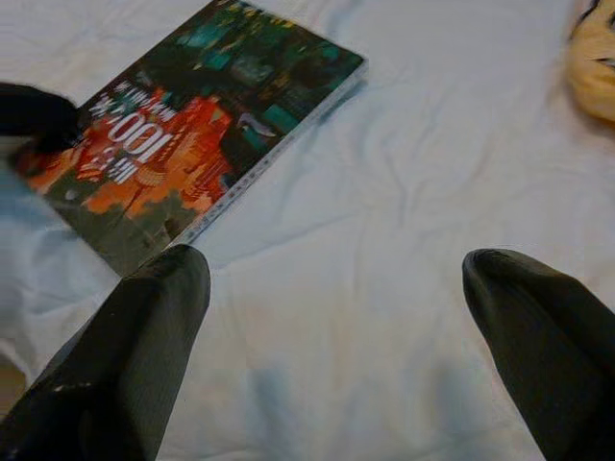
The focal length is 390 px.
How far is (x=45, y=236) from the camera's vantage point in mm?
221

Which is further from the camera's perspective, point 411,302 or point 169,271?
point 411,302

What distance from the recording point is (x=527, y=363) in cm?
7.5

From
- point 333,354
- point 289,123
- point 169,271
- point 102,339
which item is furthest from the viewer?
point 289,123

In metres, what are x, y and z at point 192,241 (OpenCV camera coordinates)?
(-0.061, 0.008, 0.211)

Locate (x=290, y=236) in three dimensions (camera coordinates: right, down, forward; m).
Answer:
(-0.008, 0.005, 0.212)

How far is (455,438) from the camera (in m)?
0.167

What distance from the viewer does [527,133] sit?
24.2cm

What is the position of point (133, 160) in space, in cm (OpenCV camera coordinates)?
(-10.2, -3.9, 23.0)

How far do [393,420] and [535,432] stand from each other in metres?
0.108

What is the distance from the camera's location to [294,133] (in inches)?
9.51

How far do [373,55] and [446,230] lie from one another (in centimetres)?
15.6

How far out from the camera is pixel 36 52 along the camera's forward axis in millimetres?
310

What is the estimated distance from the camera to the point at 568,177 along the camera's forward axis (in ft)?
0.726

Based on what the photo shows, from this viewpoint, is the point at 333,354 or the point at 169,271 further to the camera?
the point at 333,354

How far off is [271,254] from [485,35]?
248 millimetres

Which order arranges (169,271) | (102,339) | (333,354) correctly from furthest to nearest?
1. (333,354)
2. (169,271)
3. (102,339)

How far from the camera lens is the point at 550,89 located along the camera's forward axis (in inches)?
10.33

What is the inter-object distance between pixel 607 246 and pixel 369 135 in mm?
141

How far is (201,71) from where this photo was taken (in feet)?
0.873

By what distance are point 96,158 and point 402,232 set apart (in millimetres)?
183

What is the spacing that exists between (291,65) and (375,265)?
15.4 cm

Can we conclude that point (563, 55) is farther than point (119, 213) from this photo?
Yes
